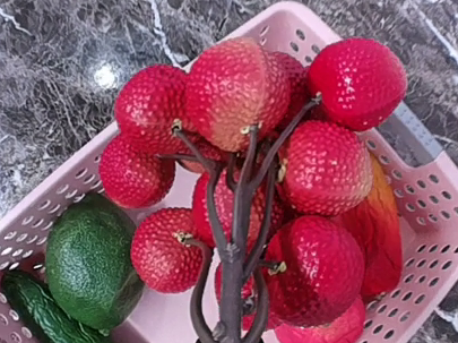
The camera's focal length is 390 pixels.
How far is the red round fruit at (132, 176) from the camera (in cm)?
16.6
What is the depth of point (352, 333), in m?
0.214
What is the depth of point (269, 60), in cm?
13.2
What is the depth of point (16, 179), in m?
0.281
